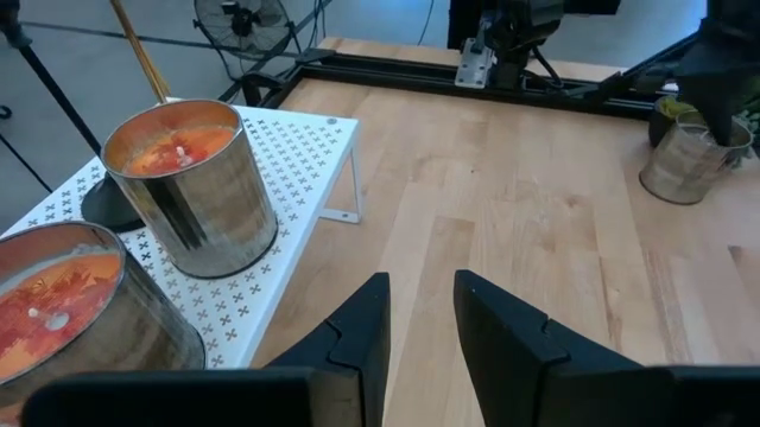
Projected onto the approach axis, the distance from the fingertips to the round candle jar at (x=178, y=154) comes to 12.5cm.
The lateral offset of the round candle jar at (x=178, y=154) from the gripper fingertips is 13.0cm to the left.
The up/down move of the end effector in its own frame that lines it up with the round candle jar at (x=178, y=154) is 1.4cm up.
